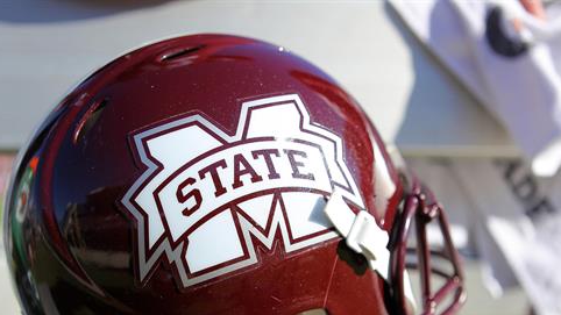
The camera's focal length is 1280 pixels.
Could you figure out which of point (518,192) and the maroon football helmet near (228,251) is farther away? point (518,192)
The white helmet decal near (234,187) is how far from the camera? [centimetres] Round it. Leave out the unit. 79
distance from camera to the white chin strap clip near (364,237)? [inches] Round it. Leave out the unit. 32
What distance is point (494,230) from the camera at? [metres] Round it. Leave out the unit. 1.24
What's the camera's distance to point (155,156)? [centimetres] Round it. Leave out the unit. 79
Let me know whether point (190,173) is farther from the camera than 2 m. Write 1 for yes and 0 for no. 0
